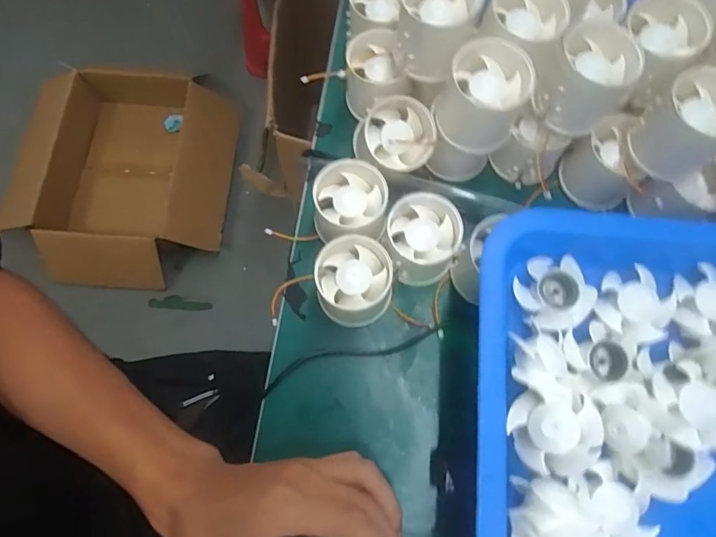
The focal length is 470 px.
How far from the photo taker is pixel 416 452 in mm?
323

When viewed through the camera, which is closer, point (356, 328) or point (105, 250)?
point (356, 328)

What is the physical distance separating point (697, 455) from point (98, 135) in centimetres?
136.4

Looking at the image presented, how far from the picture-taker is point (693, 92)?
29.5 centimetres

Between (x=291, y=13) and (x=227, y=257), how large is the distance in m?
0.54

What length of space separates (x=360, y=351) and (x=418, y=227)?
0.10 meters

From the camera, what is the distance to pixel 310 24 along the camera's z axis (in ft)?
3.12

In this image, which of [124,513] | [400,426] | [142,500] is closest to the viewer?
[142,500]

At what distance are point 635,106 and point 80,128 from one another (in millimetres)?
1290

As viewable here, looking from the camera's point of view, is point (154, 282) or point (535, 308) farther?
point (154, 282)

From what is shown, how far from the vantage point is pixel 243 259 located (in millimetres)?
1106

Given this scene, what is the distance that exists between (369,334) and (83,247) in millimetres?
905

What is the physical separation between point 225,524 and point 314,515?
0.05 meters

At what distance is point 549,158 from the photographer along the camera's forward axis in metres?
0.35

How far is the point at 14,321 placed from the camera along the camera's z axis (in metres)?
0.32

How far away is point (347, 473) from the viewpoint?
0.28 meters

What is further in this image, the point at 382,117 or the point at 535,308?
the point at 382,117

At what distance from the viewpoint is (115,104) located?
1195mm

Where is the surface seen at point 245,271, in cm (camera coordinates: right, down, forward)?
(-26.4, 0.7, 111.0)

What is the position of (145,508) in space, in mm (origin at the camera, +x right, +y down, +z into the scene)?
(-126, 143, 283)

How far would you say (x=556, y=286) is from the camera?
0.896 ft

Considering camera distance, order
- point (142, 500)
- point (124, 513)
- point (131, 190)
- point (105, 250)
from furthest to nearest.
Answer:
point (131, 190), point (105, 250), point (124, 513), point (142, 500)

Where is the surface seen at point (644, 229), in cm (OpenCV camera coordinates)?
(16.7, -2.3, 26.8)
